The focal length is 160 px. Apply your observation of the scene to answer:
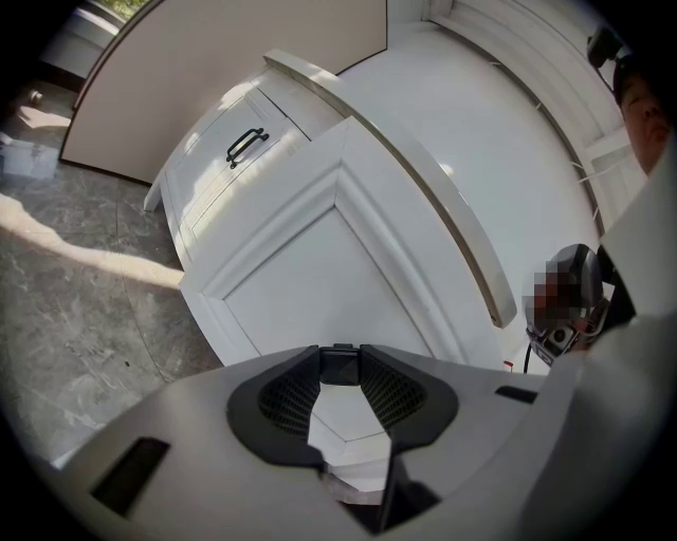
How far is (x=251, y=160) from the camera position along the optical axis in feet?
1.036

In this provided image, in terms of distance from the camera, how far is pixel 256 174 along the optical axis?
0.318m

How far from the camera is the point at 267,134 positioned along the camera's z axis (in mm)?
301
